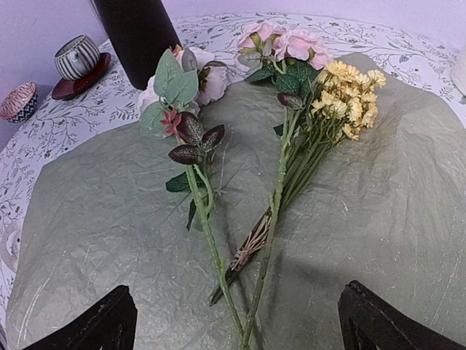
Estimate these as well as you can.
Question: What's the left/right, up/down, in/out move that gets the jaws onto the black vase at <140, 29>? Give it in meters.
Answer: 0.124 metres to the left, 0.142 metres up, 0.265 metres forward.

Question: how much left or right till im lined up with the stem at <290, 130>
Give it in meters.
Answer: 0.047 metres to the right.

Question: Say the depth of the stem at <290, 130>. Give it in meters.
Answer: About 0.207 metres.

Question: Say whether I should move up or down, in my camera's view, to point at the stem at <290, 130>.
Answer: Up.

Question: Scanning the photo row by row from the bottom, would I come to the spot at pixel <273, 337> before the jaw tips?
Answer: Yes.

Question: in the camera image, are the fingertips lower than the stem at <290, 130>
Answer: Yes.

